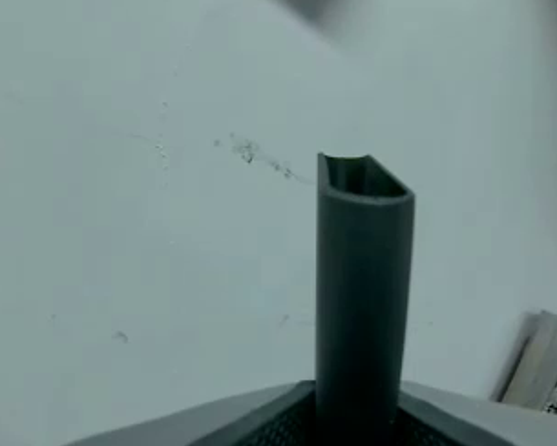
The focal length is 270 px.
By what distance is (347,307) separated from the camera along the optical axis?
70 millimetres

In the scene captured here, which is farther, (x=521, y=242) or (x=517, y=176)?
(x=521, y=242)

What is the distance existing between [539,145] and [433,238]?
1.747 ft

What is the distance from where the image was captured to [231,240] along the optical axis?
0.864 feet

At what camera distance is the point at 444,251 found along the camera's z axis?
1.311 feet

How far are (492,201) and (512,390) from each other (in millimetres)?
731

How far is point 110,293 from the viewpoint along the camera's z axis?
22.5cm

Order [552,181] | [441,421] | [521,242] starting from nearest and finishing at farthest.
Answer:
[441,421], [521,242], [552,181]

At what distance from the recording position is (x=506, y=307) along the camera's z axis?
0.569 meters

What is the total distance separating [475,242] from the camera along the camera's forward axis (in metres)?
0.440

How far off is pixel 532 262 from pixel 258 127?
88.3cm

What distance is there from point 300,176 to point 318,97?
0.279 feet

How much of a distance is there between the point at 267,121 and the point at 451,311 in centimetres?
46.7

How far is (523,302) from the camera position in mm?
628

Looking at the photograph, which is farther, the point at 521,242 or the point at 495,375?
the point at 495,375

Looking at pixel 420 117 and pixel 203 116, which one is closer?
pixel 203 116

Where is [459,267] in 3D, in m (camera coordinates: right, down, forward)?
(0.328, 0.079, 0.427)

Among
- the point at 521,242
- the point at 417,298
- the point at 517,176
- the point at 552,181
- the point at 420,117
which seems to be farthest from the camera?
the point at 552,181

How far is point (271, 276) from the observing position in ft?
0.933

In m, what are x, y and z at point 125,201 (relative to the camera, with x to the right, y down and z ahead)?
(-0.126, -0.018, 0.224)

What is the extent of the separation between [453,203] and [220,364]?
1.352 ft

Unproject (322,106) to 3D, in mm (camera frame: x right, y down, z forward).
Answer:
(42, -122, 279)

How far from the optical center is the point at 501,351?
2.005 ft
